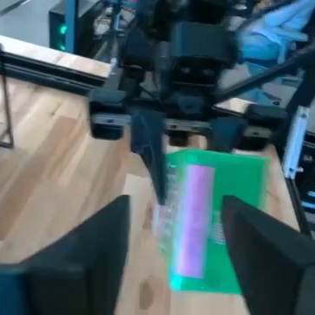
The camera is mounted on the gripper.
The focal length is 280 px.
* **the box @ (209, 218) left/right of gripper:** right
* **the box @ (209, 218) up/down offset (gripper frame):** down: 20 mm
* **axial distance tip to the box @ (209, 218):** 26 mm
